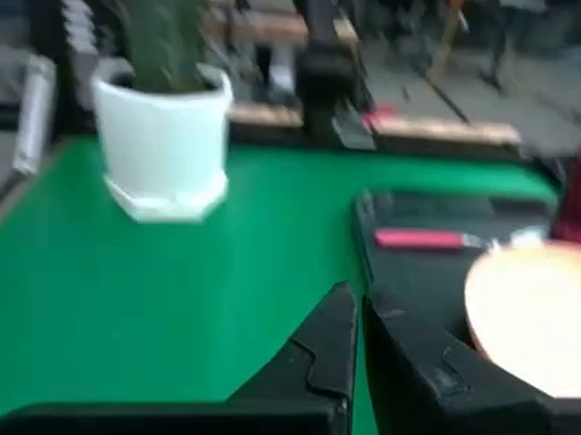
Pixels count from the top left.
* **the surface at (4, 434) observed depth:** 3 centimeters.
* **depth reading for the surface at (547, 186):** 68 centimeters.
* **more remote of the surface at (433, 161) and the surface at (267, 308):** The surface at (433, 161).
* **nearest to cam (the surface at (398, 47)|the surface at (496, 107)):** The surface at (496, 107).
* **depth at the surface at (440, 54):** 494 centimeters.
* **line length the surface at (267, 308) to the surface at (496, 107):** 447 centimeters.
